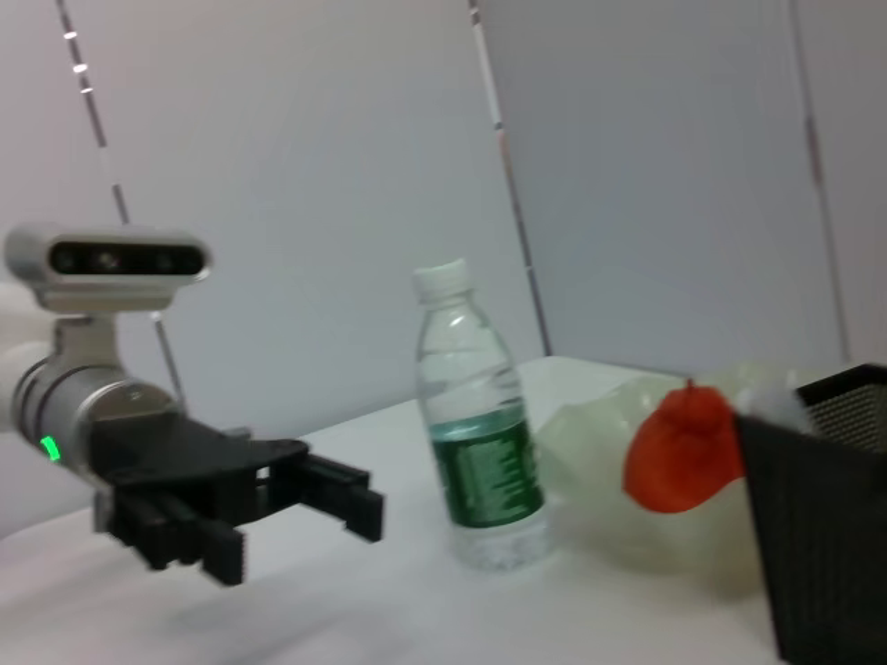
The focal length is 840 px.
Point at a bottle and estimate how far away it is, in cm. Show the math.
Pixel: (469, 384)
Edge pixels: (438, 267), (512, 566)
Span in the image = sqrt((512 - 438)^2 + (566 - 267)^2) = 308 px
Real span: about 17.6 cm
Distance = focal length * real span / span in the image = 840 * 17.6 / 308 = 48.0 cm
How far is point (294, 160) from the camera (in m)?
0.861
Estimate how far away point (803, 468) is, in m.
0.300
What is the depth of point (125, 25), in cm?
79.1
